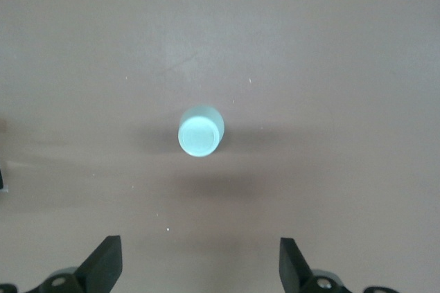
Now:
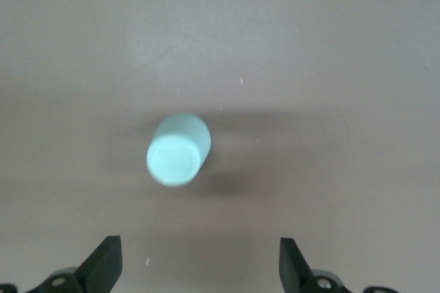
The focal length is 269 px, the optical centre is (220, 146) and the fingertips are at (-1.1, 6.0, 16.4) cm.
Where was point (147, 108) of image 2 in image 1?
[174, 100]
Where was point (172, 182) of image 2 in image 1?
[196, 155]
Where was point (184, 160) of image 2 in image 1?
[208, 137]
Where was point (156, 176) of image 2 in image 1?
[185, 149]
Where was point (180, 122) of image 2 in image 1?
[202, 110]
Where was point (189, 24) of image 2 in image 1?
[210, 35]
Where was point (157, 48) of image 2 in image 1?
[185, 52]
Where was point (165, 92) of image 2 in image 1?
[189, 88]
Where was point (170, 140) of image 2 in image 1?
[197, 120]
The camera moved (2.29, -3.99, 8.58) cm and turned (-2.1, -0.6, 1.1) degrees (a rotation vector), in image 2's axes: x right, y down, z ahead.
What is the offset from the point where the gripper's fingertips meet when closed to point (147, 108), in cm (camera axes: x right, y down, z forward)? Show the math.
Match in image 1: (174, 100)
Lens distortion: small
With the camera's turn undone = (174, 100) rotated by (2.1, 0.6, -1.1) degrees = (176, 91)
Shift in x = 176 − 147 = 29 px
Pixels from centre = 176 − 220 = -44 px
Depth = (focal length × move right − pixels from centre × move ahead) / shift = (269 × 2.29 − (-44) × 8.58) / 29 = (616.01 − (-377.52)) / 29 = 993.53 / 29 = 34.3 cm
Right of the camera = (x − centre x) × depth / focal length = (147 − 220) × 34.3 / 269 = -9.3 cm
Down from the camera = (y − centre y) × depth / focal length = (108 − 146) × 34.3 / 269 = -4.8 cm
Offset = (right, down, depth) − fingertips = (-9.3, -4.8, 34.3) − (-1.1, 6.0, 16.4) = (-8.2, -10.8, 17.9) cm
If I closed now, would that point be between the fingertips? no
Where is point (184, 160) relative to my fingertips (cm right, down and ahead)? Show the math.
Match in image 1: (208, 137)
Lens distortion: small
With the camera's turn undone = (208, 137) rotated by (2.1, 0.6, -1.1) degrees = (211, 127)
Shift in y = 127 − 160 = -33 px
Pixels from centre = 127 − 146 = -19 px
Depth = (focal length × move down − pixels from centre × move ahead) / shift = (269 × (-3.99) − (-19) × 8.58) / (-33) = (-1073.31 − (-163.02)) / (-33) = -910.29 / (-33) = 27.6 cm
Right of the camera = (x − centre x) × depth / focal length = (184 − 220) × 27.6 / 269 = -3.7 cm
Down from the camera = (y − centre y) × depth / focal length = (160 − 146) × 27.6 / 269 = 1.4 cm
Offset = (right, down, depth) − fingertips = (-3.7, 1.4, 27.6) − (-1.1, 6.0, 16.4) = (-2.6, -4.6, 11.2) cm
If I closed now, would that point be between the fingertips? no
